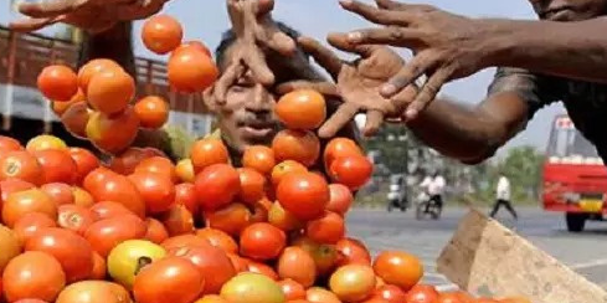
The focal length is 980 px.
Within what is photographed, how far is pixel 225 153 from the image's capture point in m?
2.69

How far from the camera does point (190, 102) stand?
17.0 metres

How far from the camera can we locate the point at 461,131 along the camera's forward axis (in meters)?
3.16

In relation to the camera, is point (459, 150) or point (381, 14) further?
point (459, 150)

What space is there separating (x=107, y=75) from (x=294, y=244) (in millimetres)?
670

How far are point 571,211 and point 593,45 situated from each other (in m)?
22.8

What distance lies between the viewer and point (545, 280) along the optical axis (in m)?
3.03

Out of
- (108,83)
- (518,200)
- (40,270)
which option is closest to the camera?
(40,270)

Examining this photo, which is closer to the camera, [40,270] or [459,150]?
[40,270]

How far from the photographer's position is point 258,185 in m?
2.64

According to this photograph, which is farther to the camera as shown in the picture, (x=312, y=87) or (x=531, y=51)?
(x=312, y=87)

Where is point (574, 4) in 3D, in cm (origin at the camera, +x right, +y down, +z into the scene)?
(79, -43, 287)

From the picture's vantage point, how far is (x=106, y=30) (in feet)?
9.96

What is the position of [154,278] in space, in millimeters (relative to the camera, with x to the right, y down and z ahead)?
(-304, 260, 1989)

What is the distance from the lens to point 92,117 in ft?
8.90

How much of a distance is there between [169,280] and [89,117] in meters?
0.89

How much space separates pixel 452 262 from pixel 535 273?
0.33 meters

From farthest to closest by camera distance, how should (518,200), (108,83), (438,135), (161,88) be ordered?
(518,200)
(161,88)
(438,135)
(108,83)

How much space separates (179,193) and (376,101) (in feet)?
1.95

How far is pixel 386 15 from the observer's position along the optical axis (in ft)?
7.13

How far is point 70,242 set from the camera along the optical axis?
2035 millimetres

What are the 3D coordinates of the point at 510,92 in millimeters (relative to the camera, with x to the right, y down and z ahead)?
(716, -203, 3400)

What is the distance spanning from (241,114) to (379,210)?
34940 mm
